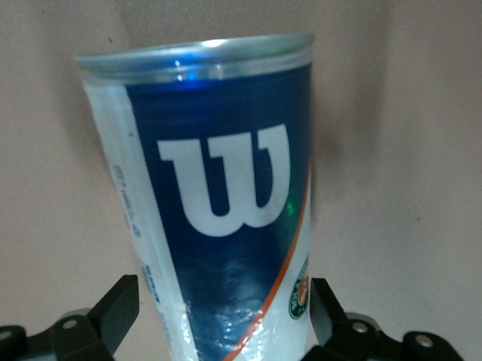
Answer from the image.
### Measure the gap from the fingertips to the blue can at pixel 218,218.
9.4 cm.

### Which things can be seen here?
A can with a W on it, two black gripper fingers and a plain beige background surface.

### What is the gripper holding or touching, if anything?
A blue and white can

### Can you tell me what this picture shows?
A blue and white can with a large white W and an orange stripe sits between two black gripper fingers, in front of a plain beige surface.

